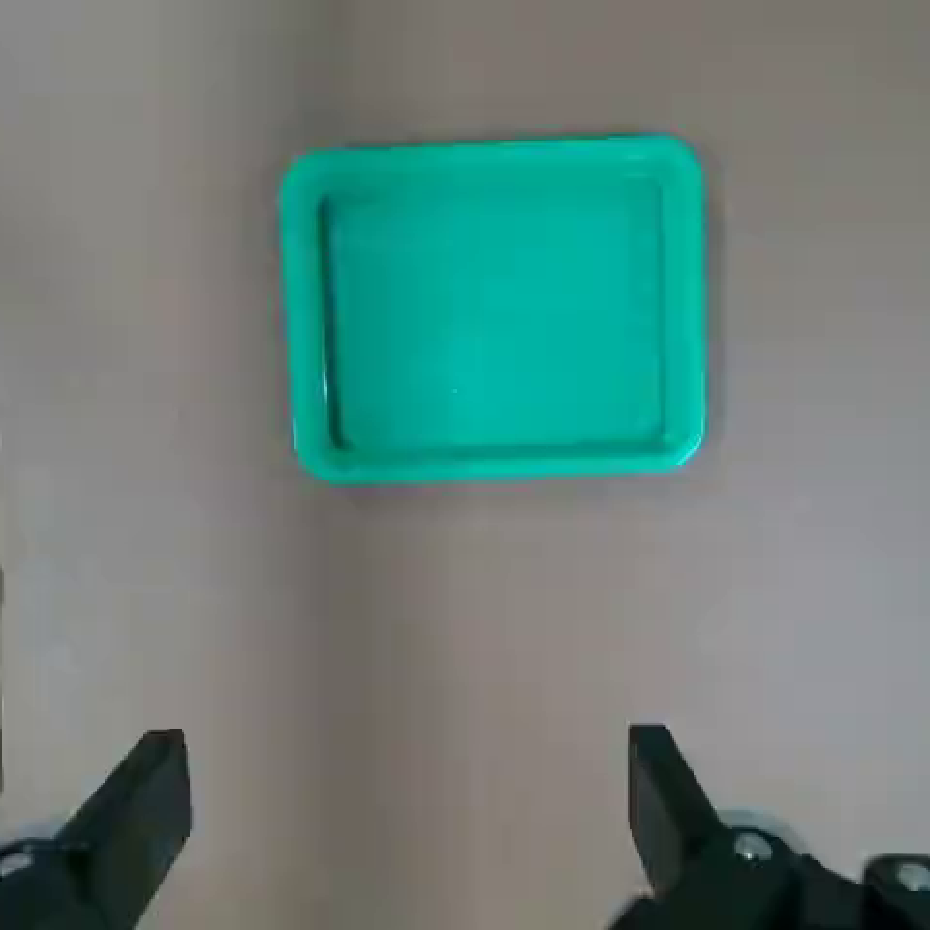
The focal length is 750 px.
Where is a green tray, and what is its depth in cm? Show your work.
Pixel: (493, 307)
Opposite edges: (288, 320), (708, 301)
Apparent size = √((708 − 288)² + (320 − 301)²) = 420 px
True size ≈ 33.7 cm
Distance from the camera = focal length × true size ÷ apparent size = 750 × 33.7 ÷ 420 = 60.2 cm
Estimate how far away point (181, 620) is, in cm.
65.6
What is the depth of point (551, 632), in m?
0.647
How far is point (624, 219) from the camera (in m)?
0.612
